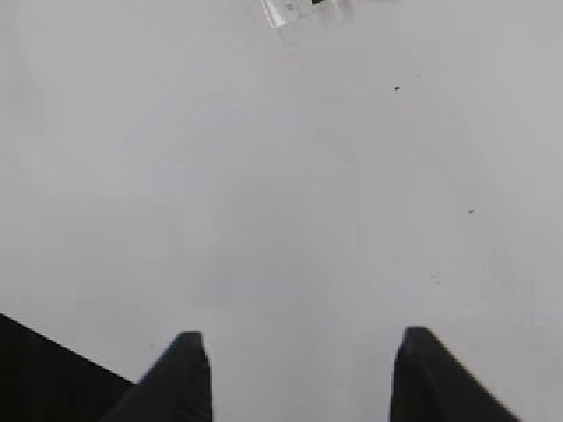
fingertip-to-ruler distance	17.6 centimeters
